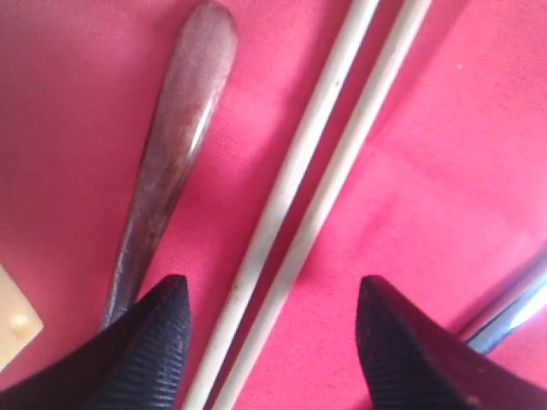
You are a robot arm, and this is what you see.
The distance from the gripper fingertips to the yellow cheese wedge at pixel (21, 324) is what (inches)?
3.1 inches in a straight line.
